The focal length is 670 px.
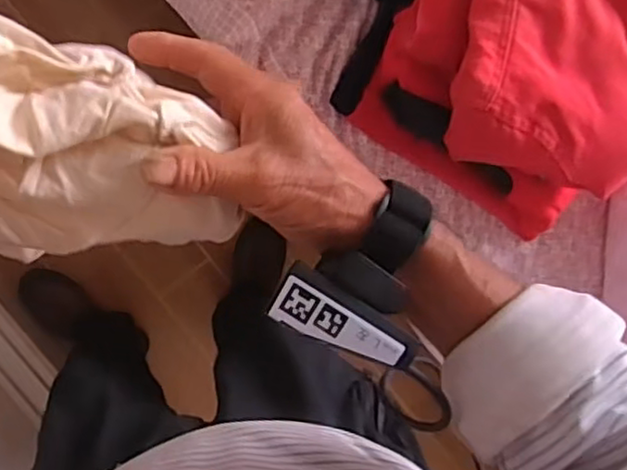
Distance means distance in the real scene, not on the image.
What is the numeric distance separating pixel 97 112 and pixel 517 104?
407 mm

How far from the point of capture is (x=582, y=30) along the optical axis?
0.59m

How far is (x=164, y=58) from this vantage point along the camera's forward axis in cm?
34.1

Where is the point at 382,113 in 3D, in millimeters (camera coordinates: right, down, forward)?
(70, -132, 725)

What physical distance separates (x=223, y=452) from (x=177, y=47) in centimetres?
26.1

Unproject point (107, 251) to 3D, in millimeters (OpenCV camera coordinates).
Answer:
(-403, 30, 1265)

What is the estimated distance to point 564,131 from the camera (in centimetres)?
61.3

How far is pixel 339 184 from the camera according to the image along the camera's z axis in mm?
323

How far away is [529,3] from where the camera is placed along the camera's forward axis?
0.59m

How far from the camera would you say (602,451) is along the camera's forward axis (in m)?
0.33

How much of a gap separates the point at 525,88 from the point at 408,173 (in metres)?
0.20

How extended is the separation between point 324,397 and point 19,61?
1.185 feet

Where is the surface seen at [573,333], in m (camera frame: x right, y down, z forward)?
(0.119, 0.045, 0.331)

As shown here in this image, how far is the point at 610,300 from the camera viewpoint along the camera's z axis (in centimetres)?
79.5

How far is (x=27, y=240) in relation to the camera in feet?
1.10

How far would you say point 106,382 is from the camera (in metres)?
0.70

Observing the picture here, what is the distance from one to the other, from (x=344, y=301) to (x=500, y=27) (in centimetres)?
36.6
